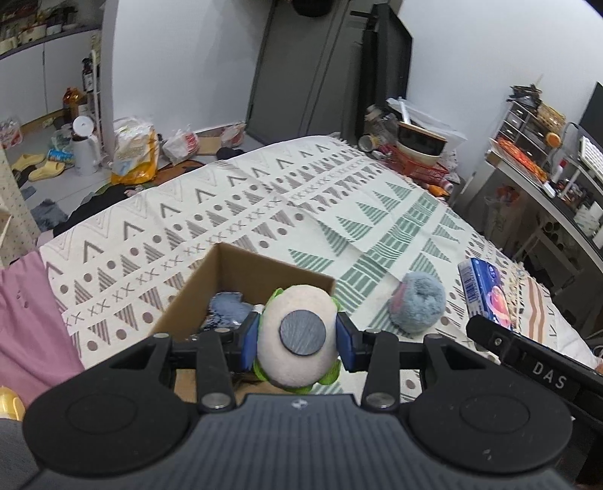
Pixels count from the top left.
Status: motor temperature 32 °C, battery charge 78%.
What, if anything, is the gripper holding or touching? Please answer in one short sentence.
The gripper is holding a whitish soft toy with green parts and a grey oval patch.
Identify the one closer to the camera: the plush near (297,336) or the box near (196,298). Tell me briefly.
The plush sits closer.
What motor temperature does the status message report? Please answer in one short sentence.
The reported motor temperature is 32 °C.
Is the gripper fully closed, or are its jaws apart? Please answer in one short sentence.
The gripper's jaws are apart.
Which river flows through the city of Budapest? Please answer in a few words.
The Danube
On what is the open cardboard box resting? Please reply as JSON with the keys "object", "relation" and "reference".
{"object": "open cardboard box", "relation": "on", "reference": "patterned blanket"}
